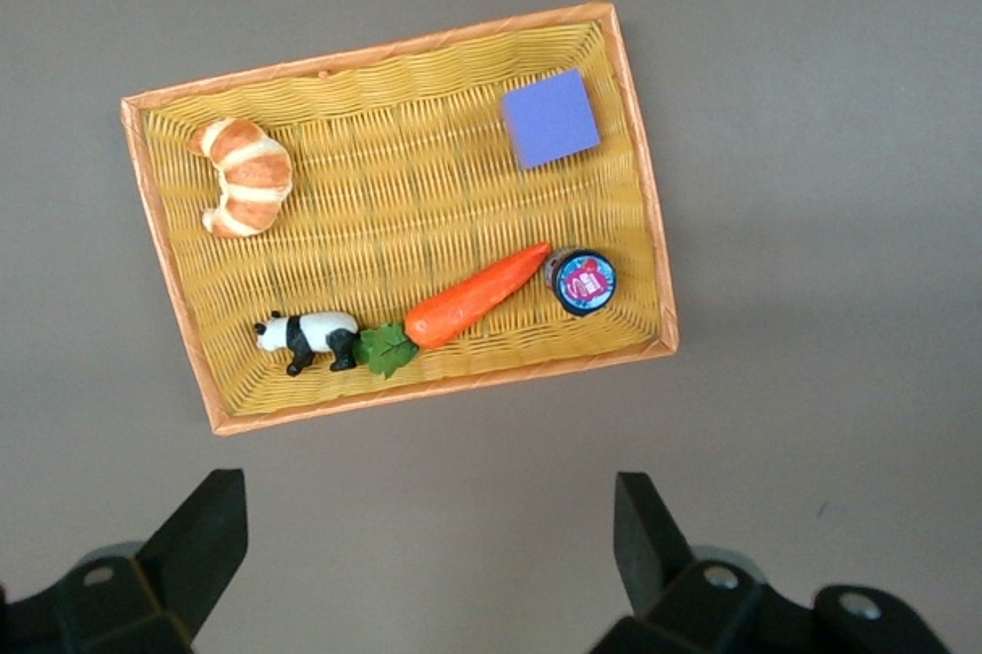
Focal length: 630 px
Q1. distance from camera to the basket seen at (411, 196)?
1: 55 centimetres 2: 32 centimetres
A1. 1

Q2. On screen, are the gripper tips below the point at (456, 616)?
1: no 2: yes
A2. 1

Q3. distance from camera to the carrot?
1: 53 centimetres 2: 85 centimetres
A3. 1

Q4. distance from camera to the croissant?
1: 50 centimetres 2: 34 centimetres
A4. 1

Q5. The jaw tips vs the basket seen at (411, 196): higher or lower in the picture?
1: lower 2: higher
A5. 1

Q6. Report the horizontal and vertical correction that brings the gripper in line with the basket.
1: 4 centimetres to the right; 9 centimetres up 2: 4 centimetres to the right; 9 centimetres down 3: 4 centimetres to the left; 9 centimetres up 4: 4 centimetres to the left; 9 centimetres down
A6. 3

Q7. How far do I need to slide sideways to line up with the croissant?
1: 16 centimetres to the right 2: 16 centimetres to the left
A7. 2

